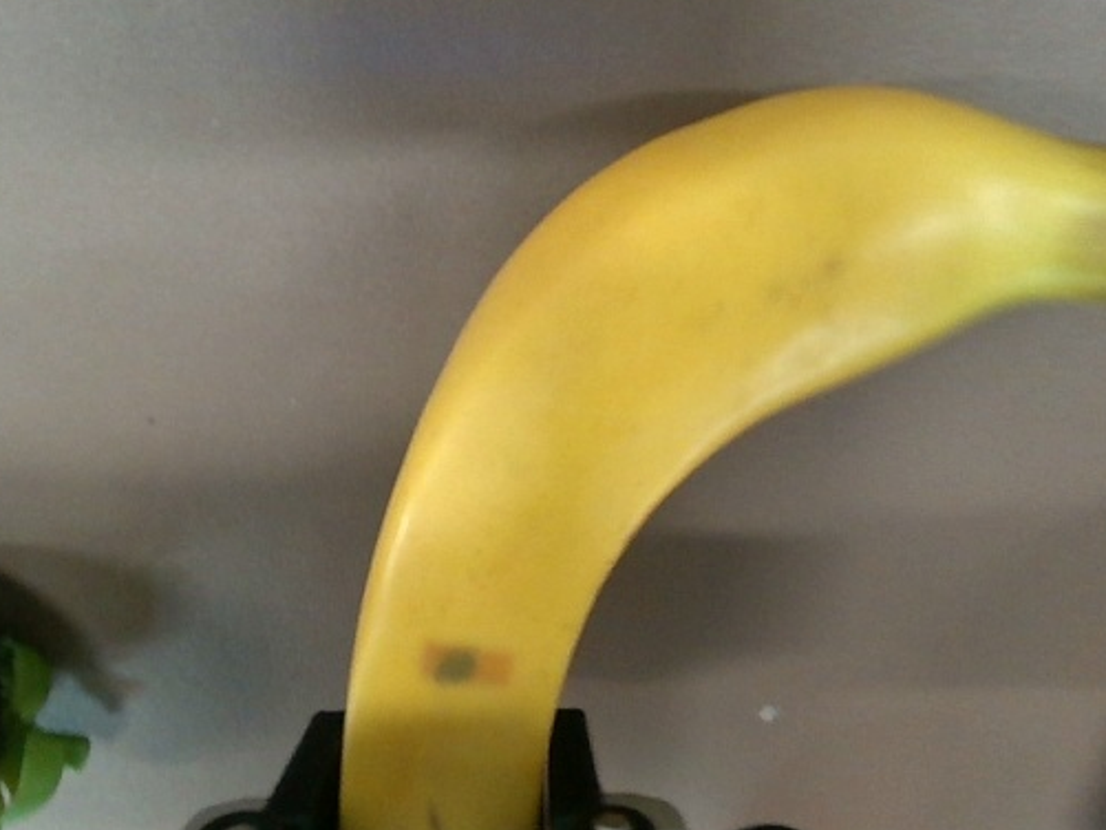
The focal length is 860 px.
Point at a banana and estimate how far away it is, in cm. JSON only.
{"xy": [789, 243], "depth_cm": 10.2}
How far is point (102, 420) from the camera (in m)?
0.159
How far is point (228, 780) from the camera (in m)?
0.216
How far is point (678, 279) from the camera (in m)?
0.104
